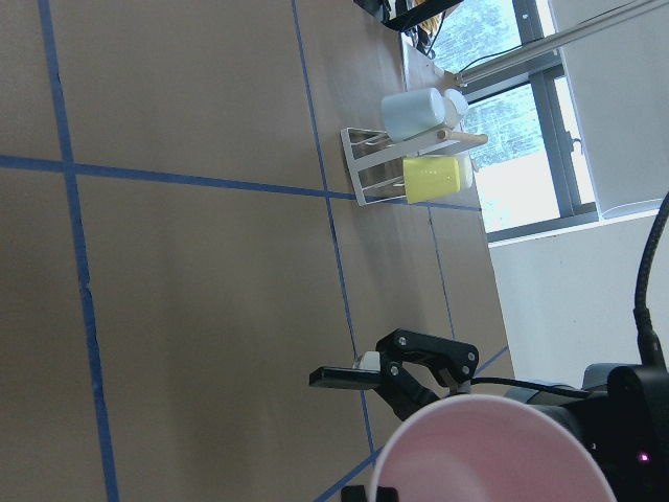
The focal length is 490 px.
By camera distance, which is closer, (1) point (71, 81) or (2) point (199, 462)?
(1) point (71, 81)

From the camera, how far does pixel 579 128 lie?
7.430ft

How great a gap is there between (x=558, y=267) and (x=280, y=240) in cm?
209.6

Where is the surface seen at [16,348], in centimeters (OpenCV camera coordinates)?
(-23.5, 7.0, 35.6)

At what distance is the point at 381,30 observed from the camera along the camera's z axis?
1043mm

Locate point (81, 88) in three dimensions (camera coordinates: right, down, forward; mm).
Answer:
(-230, -150, 438)

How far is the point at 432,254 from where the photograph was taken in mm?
1044

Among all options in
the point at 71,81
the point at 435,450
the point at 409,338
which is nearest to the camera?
the point at 435,450

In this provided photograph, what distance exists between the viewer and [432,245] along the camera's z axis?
1.054 meters

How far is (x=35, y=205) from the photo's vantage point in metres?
0.387

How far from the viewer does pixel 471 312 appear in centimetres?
119.0

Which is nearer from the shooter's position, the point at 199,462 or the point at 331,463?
the point at 199,462

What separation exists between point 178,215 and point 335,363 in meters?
0.309

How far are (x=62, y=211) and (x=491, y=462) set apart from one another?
1.223ft

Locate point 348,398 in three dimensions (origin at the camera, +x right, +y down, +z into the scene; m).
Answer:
(0.019, 0.207, 0.693)

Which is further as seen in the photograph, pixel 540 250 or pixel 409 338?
pixel 540 250

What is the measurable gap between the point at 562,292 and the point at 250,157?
7.072 feet

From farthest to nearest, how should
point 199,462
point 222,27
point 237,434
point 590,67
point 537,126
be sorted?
point 537,126
point 590,67
point 222,27
point 237,434
point 199,462

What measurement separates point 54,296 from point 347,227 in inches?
18.38

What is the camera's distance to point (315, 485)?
60.0cm

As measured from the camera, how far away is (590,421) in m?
0.290

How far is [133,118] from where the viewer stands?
479 millimetres

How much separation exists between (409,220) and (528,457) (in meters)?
0.778
